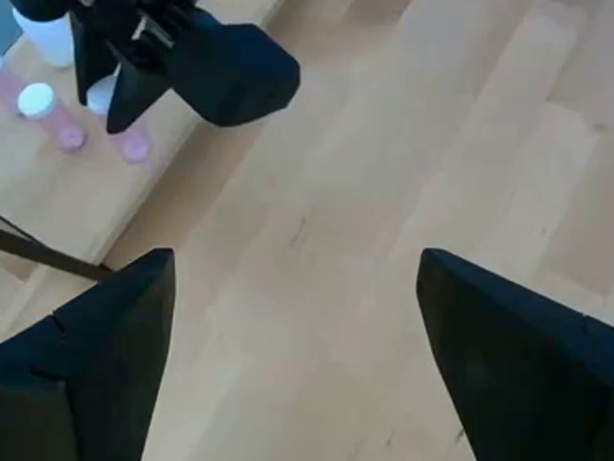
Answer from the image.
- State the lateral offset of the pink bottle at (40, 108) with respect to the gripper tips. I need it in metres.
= left: 0.156
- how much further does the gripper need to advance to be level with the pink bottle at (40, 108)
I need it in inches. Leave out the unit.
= 10.8
